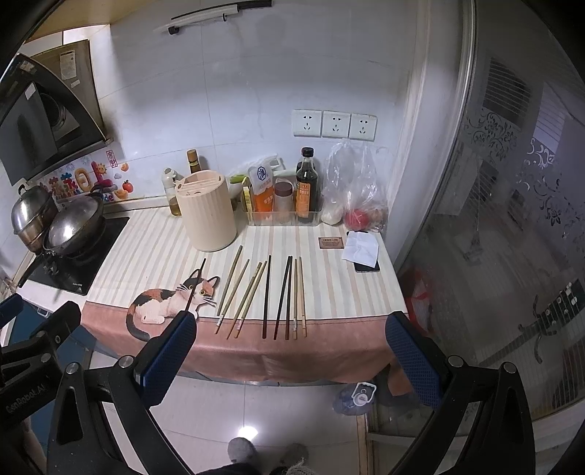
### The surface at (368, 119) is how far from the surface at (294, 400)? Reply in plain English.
The Euclidean distance from the surface at (294, 400) to the surface at (368, 119) measures 47.5 inches.

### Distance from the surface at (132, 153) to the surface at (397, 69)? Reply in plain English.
Measured point to point, the surface at (397, 69) and the surface at (132, 153) are 35.2 inches apart.

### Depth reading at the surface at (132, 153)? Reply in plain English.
The distance between the lens and the surface at (132, 153) is 23.2 inches.

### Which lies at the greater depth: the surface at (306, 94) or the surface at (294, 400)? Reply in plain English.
Of the surface at (306, 94) and the surface at (294, 400), the one farther from the camera is the surface at (294, 400).

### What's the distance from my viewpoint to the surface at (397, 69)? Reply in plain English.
The distance between the lens and the surface at (397, 69) is 16.7 inches.

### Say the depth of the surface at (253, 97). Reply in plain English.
The distance between the lens and the surface at (253, 97) is 20.2 inches.

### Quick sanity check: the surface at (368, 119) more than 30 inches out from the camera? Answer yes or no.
No.

